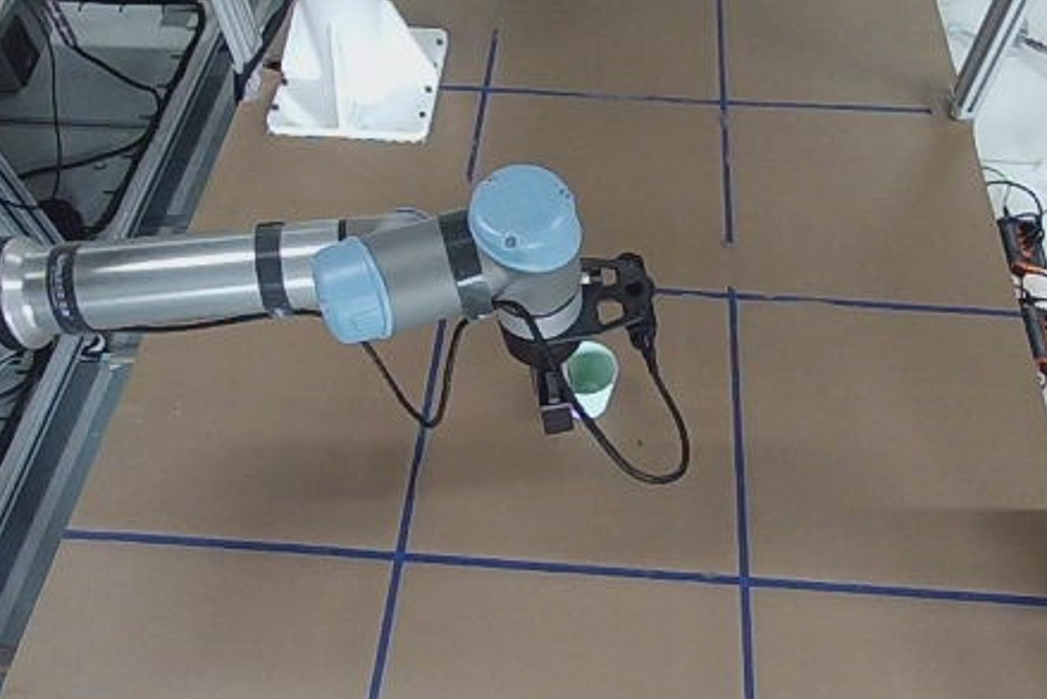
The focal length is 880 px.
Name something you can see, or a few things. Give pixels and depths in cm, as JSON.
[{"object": "white pedestal column with base", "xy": [356, 67], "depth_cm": 138.3}]
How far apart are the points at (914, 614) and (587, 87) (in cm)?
94.6
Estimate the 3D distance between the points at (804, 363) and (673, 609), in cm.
38.1
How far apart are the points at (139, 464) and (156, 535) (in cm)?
10.2
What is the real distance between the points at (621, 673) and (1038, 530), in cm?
52.4
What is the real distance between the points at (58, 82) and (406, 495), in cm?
222.6
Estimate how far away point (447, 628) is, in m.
0.98
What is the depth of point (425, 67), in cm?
146.4
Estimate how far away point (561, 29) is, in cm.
157.5
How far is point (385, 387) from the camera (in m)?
1.15
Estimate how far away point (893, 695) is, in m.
0.94
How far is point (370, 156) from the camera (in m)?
1.39
